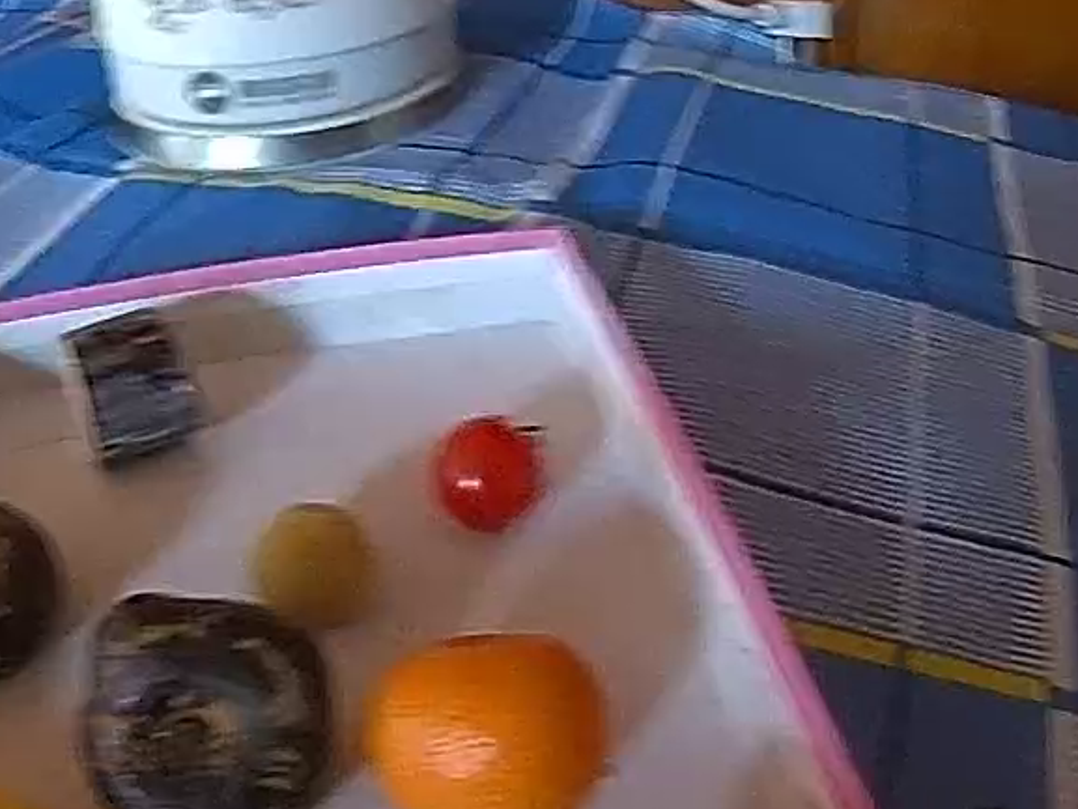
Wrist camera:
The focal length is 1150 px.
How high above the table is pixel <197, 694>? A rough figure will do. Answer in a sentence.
Measured up from the table, pixel <197, 694> is at 4 cm.
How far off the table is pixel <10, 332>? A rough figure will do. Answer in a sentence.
Relative to the table, the height of pixel <10, 332> is 2 cm.
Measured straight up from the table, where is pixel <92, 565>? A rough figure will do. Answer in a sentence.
Pixel <92, 565> is 0 cm above the table.
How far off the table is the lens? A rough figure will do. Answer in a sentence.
The camera is 19 cm above the table.
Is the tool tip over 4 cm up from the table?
Yep
